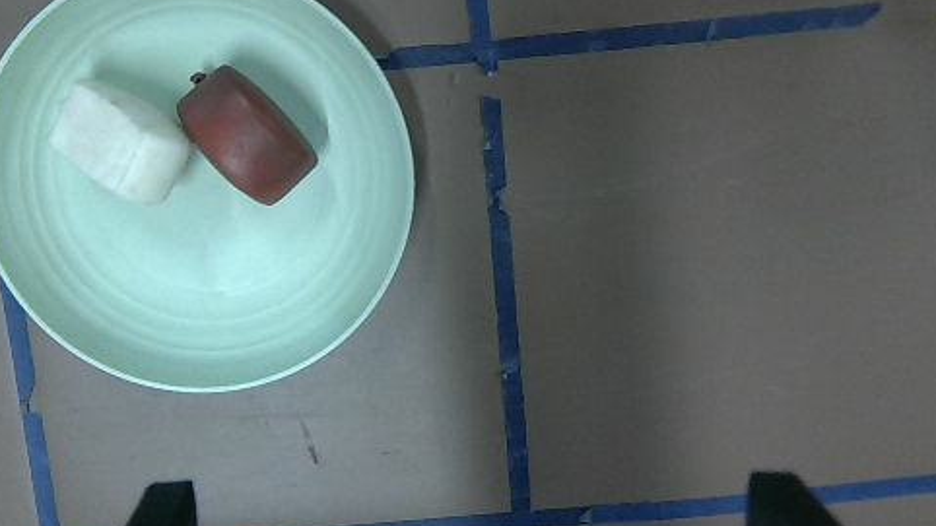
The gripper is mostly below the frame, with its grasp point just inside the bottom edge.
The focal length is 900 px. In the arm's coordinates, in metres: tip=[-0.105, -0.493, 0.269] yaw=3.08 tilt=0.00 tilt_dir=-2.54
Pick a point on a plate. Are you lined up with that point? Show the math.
Plate: pixel (210, 288)
Going straight down, the gripper lands at: (424, 233)
Offset right in the image ≈ -0.105 m
Offset up in the image ≈ -0.024 m
Image right, in the arm's axes = (cos(yaw), sin(yaw)) = (cos(3.08), sin(3.08)) = (-0.998, 0.062)
Image up, in the arm's axes = (-sin(yaw), cos(yaw)) = (-0.062, -0.998)
Move = offset right × image right + offset up × image up = -0.105 × (-0.998, 0.062) + (-0.024) × (-0.062, -0.998) = (0.106, 0.017) m
Target = tip + move = (-0.105, -0.493) + (0.106, 0.017) = (0.001, -0.476) m
Length of the move = √(0.106² + 0.017²) = 0.107 m
Lined up (within 0.02 m)? 0.107 ≥ 0.02, so no
